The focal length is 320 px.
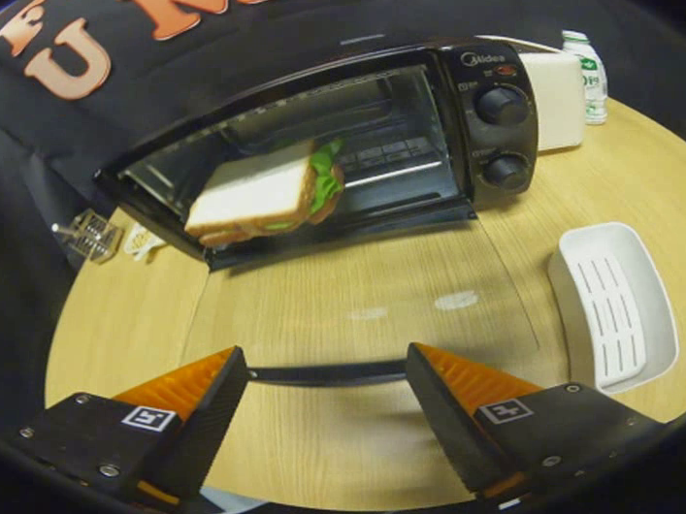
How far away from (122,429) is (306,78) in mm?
215

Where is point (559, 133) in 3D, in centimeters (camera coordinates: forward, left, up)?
(26.9, -24.6, 15.3)

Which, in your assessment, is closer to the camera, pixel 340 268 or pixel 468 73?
pixel 468 73

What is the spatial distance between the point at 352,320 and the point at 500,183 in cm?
18.2

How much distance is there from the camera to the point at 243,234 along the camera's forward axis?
27.3 cm

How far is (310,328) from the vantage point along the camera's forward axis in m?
0.291

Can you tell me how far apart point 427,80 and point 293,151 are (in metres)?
0.145

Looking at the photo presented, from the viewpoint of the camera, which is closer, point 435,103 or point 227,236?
point 435,103

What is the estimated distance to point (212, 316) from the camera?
1.151 ft

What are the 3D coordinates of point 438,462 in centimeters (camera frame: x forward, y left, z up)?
(18.0, -7.3, -17.4)

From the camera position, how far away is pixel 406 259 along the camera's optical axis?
294 mm

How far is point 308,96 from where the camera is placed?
17.7 centimetres

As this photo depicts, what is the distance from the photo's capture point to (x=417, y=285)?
0.901ft

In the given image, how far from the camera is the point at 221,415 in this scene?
4.10 inches

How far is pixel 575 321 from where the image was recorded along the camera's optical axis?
0.574ft

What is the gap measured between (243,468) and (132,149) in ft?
1.129

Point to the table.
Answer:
(683, 192)

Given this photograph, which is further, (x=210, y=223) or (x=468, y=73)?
(x=210, y=223)
